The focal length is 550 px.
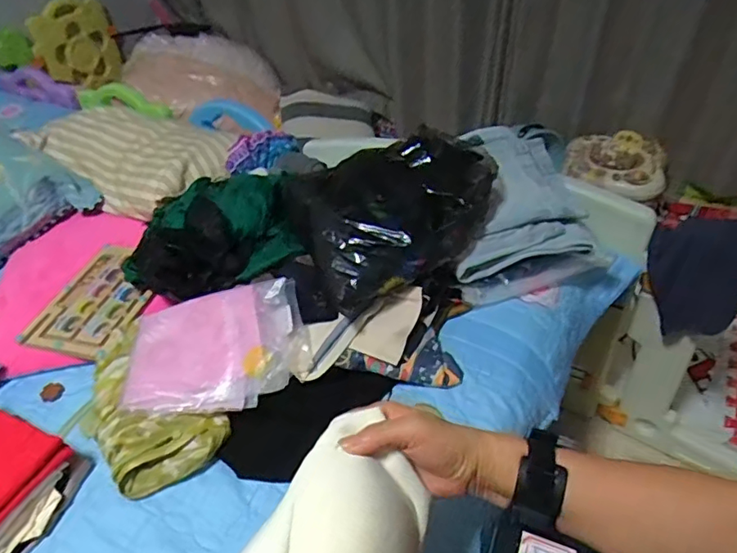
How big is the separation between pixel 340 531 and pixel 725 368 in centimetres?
134.4

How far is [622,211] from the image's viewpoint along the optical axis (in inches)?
37.06

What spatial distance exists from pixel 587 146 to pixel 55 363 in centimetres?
167.6

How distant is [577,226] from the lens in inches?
34.90

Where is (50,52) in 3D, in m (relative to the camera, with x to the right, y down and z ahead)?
(-1.254, -0.881, 2.162)

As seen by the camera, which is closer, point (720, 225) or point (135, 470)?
point (135, 470)

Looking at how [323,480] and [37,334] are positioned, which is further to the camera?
[37,334]

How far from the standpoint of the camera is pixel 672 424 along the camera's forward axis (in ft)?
3.874

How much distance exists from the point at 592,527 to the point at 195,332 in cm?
51.5

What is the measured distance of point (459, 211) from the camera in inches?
30.78

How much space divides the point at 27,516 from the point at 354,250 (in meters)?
0.476

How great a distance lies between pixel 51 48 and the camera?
85.17 inches

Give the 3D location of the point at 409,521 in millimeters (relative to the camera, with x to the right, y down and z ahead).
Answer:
(31, 190, 428)

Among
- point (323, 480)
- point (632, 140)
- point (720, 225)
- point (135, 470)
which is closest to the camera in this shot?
point (323, 480)

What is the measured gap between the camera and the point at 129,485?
2.100 ft

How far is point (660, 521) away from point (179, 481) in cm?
50.7

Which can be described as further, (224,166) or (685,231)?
(224,166)

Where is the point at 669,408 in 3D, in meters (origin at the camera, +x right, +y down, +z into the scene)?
(0.640, 0.281, 1.183)

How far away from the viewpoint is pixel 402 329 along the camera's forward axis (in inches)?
28.74

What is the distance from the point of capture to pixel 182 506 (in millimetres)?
633

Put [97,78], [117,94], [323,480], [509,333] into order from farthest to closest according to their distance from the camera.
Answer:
1. [97,78]
2. [117,94]
3. [509,333]
4. [323,480]

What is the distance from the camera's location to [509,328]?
2.595 ft

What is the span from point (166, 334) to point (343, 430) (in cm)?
39.5
